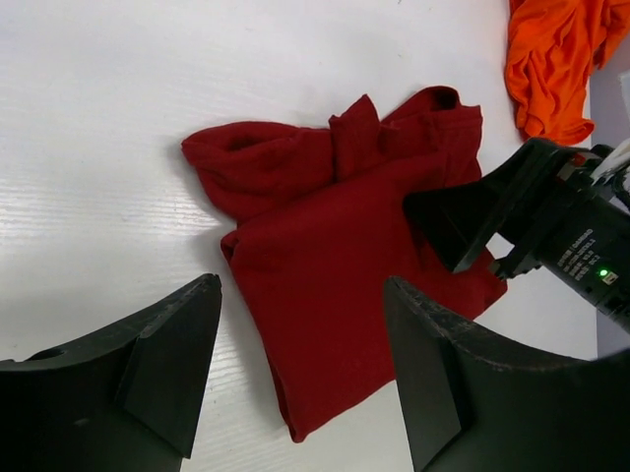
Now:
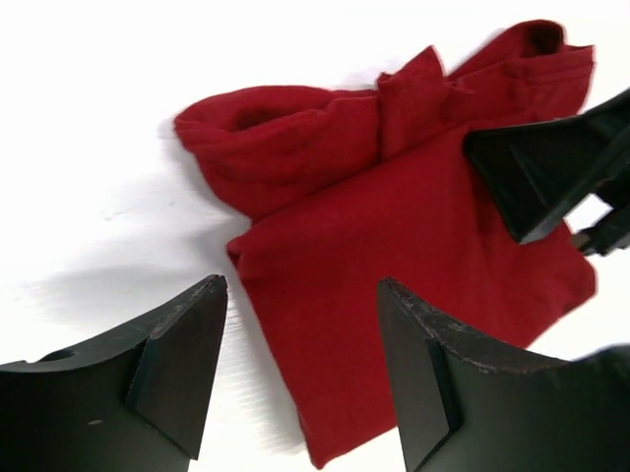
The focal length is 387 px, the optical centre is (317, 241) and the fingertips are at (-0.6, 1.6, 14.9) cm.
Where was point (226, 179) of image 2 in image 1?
[221, 188]
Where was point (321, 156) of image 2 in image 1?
[292, 174]
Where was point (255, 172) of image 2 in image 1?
[243, 183]
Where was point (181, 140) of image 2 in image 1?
[186, 157]
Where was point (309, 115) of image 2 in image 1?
[284, 141]
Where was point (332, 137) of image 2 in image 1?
[299, 159]
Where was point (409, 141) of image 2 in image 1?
[357, 166]
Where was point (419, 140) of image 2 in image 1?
[364, 166]
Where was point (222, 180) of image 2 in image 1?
[218, 188]
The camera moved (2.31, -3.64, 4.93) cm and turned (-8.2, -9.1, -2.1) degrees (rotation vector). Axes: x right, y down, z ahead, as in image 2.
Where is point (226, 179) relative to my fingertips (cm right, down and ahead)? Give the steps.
Match in image 1: (221, 188)
Lens distortion: small
Corrected for the turn = (221, 188) rotated by (8.2, 9.1, 2.1) degrees = (285, 130)
Parallax in x = 285 - 226 = 59 px
Pixels from centre = 285 - 317 = -32 px
Depth = (focal length * move right - pixels from centre * move ahead) / parallax = (387 * 2.31 - (-32) * 4.93) / 59 = (893.97 - (-157.76)) / 59 = 1051.73 / 59 = 17.8 cm
Right of the camera = (x - centre x) * depth / focal length = (226 - 317) * 17.8 / 387 = -4.2 cm
Down from the camera = (y - centre y) * depth / focal length = (179 - 241) * 17.8 / 387 = -2.9 cm
Offset = (right, down, depth) - fingertips = (-4.2, -2.9, 17.8) - (-0.6, 1.6, 14.9) = (-3.6, -4.5, 2.9) cm
Between the fingers? no
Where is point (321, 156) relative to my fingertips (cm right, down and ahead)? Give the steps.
Match in image 1: (292, 174)
Lens distortion: small
Corrected for the turn = (292, 174) rotated by (8.2, 9.1, 2.1) degrees = (358, 115)
Parallax in y = 115 - 156 = -41 px
Pixels from centre = 115 - 241 = -126 px
Depth = (focal length * move down - pixels from centre * move ahead) / parallax = (387 * (-3.64) - (-126) * 4.93) / (-41) = (-1408.68 - (-621.18)) / (-41) = -787.5 / (-41) = 19.2 cm
Right of the camera = (x - centre x) * depth / focal length = (321 - 317) * 19.2 / 387 = 0.2 cm
Down from the camera = (y - centre y) * depth / focal length = (156 - 241) * 19.2 / 387 = -4.2 cm
Offset = (right, down, depth) - fingertips = (0.2, -4.2, 19.2) - (-0.6, 1.6, 14.9) = (0.8, -5.8, 4.3) cm
Between the fingers? no
